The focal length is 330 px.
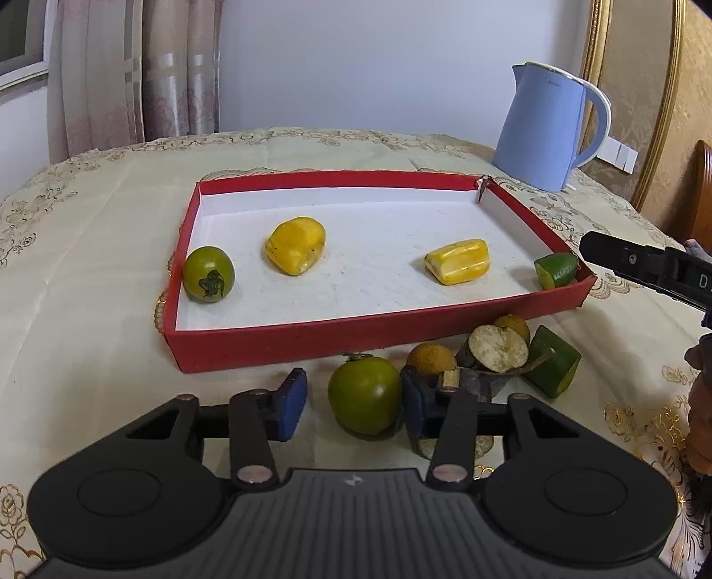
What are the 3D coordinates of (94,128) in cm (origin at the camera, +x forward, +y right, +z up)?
(53.4, -61.8, 40.3)

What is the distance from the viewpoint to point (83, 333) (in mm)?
167

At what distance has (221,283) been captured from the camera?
19.1 centimetres

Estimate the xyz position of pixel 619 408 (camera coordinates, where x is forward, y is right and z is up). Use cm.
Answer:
(16.8, 18.5, -7.7)

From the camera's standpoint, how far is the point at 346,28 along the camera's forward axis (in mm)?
868

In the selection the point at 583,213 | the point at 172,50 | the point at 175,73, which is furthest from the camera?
the point at 175,73

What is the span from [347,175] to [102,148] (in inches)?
27.17

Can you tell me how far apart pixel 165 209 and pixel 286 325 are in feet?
0.775

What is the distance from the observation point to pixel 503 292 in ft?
0.823

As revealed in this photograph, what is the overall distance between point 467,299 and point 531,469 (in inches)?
7.56

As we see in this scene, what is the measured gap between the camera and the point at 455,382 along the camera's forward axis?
0.422 feet

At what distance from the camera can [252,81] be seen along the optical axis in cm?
101.6

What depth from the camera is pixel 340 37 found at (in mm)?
891

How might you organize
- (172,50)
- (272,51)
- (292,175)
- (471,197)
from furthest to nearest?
(272,51)
(172,50)
(471,197)
(292,175)

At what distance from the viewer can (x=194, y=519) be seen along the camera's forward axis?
0.045 m

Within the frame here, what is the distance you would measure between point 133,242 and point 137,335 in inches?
4.73

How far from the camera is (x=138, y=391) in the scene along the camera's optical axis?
0.148 meters

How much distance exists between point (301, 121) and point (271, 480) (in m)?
1.266

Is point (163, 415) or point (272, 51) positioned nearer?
point (163, 415)

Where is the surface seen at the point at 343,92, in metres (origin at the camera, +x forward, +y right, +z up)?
(1.021, -0.037, 0.727)

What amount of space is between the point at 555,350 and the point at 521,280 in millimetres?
111

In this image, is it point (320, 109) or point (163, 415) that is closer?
point (163, 415)

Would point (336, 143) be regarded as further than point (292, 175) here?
Yes
